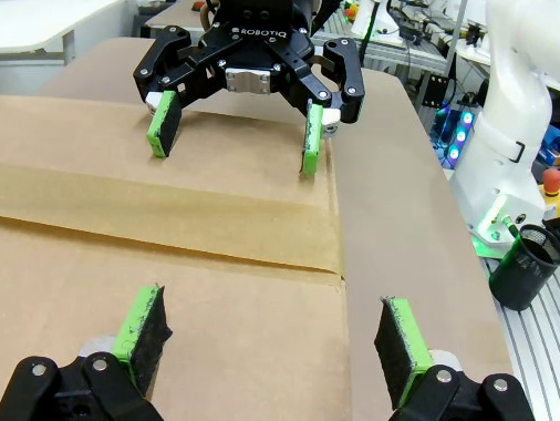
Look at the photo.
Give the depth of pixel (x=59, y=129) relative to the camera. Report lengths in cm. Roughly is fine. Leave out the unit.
25
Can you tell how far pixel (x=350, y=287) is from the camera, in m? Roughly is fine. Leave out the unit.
0.32
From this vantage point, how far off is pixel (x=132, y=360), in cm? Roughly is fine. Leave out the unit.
10
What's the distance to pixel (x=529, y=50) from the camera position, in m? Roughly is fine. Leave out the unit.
0.45
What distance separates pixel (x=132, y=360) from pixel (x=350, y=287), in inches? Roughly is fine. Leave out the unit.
9
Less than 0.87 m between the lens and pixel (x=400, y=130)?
Yes
